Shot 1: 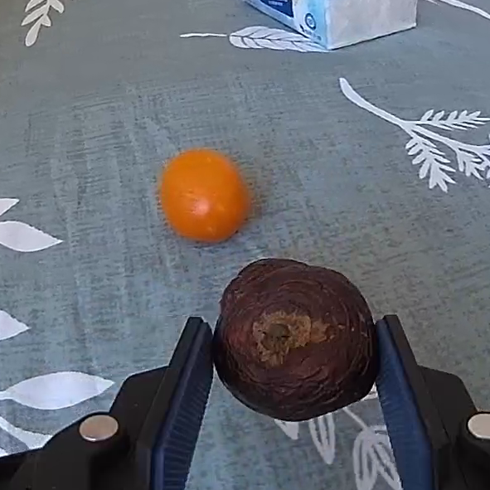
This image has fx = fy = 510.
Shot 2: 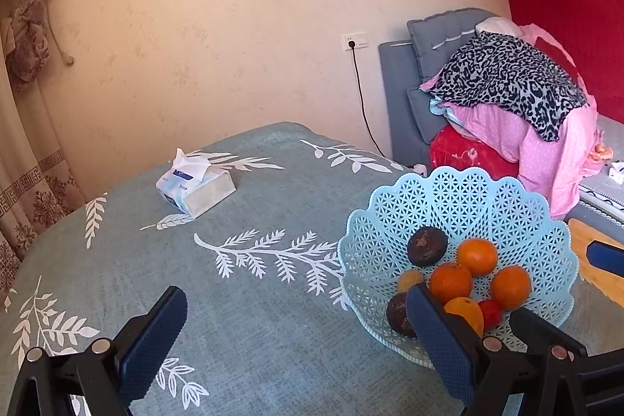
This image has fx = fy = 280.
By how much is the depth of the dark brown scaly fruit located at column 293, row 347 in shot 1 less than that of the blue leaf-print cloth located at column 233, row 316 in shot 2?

0.139 m

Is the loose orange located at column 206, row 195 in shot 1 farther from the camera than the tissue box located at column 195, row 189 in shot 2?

no

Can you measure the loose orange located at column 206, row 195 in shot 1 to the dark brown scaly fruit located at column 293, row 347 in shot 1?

0.106 m

